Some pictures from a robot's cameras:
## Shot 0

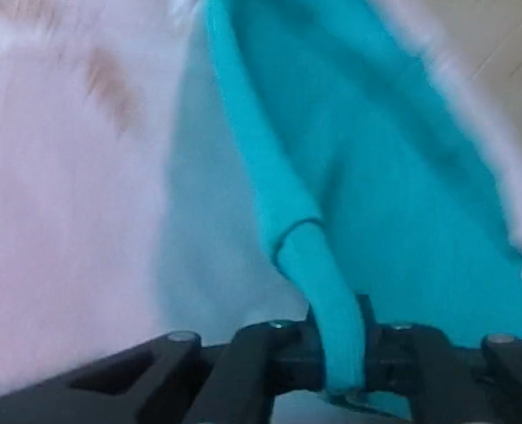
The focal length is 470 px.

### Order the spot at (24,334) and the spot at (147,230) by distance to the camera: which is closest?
The spot at (24,334) is nearer.

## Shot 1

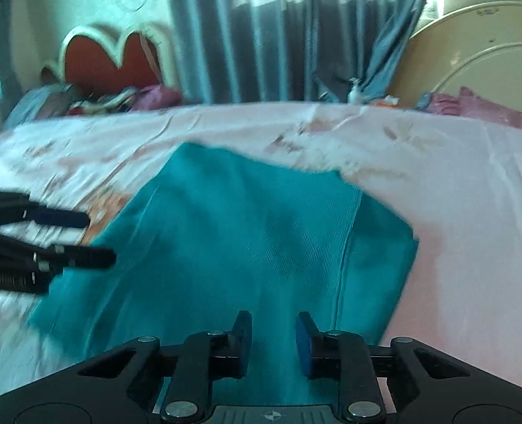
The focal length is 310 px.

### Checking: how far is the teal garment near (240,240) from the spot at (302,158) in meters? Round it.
I'd say 0.16 m.

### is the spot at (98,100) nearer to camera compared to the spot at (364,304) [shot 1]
No.

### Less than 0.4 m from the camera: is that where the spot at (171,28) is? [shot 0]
Yes.

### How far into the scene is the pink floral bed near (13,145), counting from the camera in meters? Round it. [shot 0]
Around 0.12 m.

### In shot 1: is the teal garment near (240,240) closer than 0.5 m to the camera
Yes.

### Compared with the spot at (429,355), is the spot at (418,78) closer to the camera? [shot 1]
No.

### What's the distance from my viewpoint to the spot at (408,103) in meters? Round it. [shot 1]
Roughly 1.27 m from the viewpoint.

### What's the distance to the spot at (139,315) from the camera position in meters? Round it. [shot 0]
0.13 m.

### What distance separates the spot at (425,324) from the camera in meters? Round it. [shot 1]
About 0.18 m.

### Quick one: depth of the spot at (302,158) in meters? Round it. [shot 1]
Its depth is about 0.37 m.

